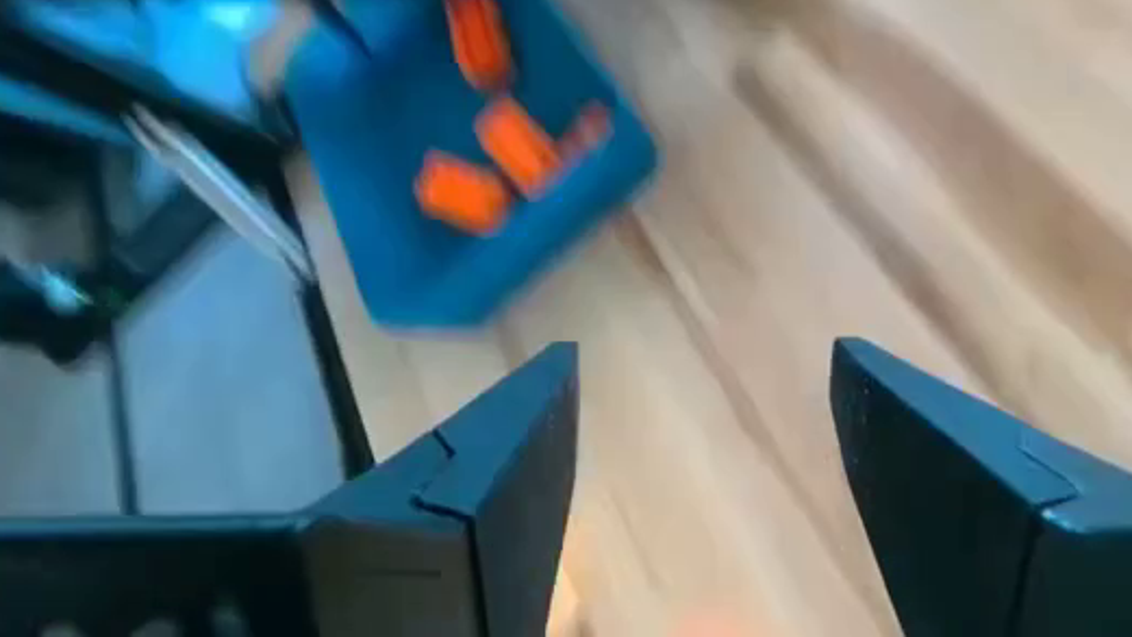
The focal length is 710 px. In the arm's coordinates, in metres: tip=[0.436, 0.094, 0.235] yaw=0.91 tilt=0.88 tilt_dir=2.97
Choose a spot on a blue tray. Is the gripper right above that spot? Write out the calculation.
Blue tray: pixel (448, 235)
Where the gripper would land: (946, 474)
Error right in the picture ≈ -0.279 m
Error up in the picture ≈ 0.160 m
Picture right, in the arm's axes = (cos(yaw), sin(yaw)) = (cos(0.91), sin(0.91)) = (0.614, 0.790)
Picture up, in the arm's axes = (-sin(yaw), cos(yaw)) = (-0.790, 0.614)
Move = error right * picture right + error up * picture up = -0.279 * (0.614, 0.790) + 0.160 * (-0.790, 0.614) = (-0.298, -0.122) m
Target = tip + move = (0.436, 0.094) + (-0.298, -0.122) = (0.138, -0.028) m
Distance to move = sqrt((-0.298)^2 + (-0.122)^2) = 0.322 m
Lined up (within 0.02 m)? 0.322 >= 0.02, so no
